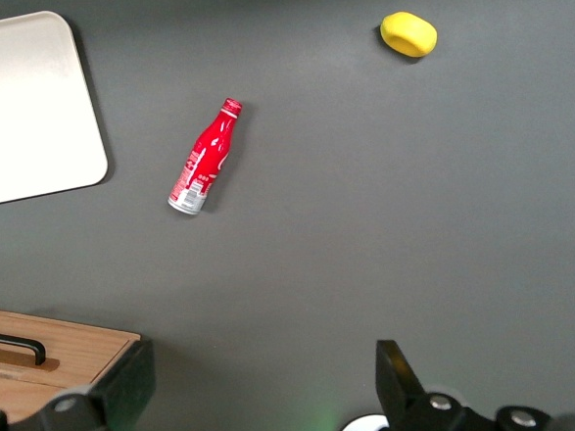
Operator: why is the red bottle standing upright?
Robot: it isn't standing upright, it's lying on its side.
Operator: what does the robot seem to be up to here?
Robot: it looks like it's set up for a tabletop pick-and-place task, though it isn't holding anything yet.
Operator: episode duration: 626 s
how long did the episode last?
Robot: the episode lasted 626 seconds.
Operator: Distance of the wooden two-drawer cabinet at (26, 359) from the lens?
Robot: ~21.1 in
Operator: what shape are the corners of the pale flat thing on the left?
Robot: the corners in view are rounded.
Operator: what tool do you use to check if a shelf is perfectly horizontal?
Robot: a spirit level
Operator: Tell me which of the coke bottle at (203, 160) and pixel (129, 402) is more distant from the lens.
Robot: the coke bottle at (203, 160)
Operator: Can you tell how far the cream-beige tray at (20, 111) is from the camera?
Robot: ~23.7 in
